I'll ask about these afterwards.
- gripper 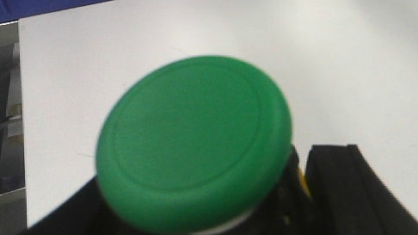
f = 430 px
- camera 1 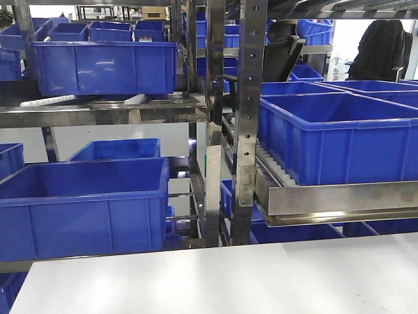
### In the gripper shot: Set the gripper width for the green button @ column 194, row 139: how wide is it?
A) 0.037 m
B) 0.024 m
A

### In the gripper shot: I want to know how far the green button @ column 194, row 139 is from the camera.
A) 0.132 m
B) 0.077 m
B

